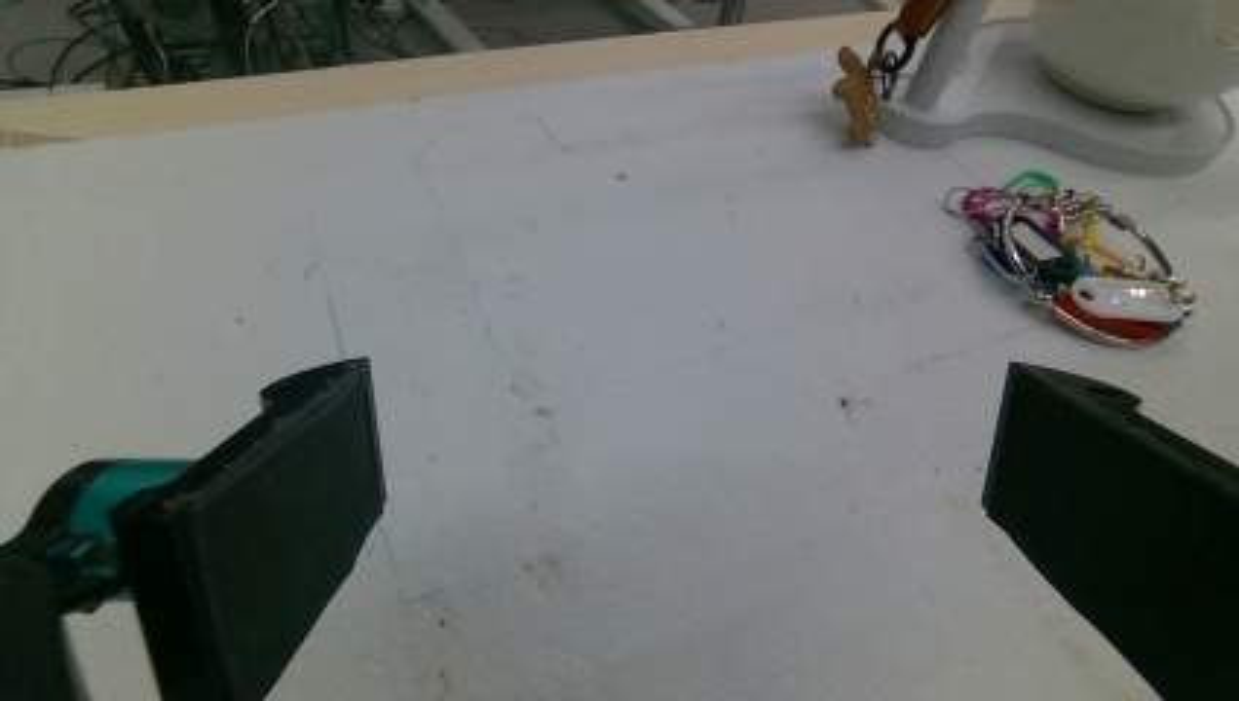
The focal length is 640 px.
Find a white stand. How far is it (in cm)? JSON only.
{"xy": [994, 97], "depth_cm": 38.0}
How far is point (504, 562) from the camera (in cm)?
19.3
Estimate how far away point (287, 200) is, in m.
0.282
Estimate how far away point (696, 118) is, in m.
0.358
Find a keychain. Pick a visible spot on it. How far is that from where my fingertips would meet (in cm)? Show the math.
Where the fingertips would meet: pixel (673, 392), depth ≈ 11.4 cm
Keychain: pixel (1111, 293), depth ≈ 28.0 cm
Ahead = object depth - fingertip depth = 28.0 - 11.4 = 16.6 cm
Right of the fingertips ≈ 20.9 cm
Down from the fingertips ≈ -3.3 cm
Straight-line distance = sqrt(ahead^2 + right^2 + down^2) = sqrt(16.6^2 + 20.9^2 + (-3.3)^2) = 26.9 cm
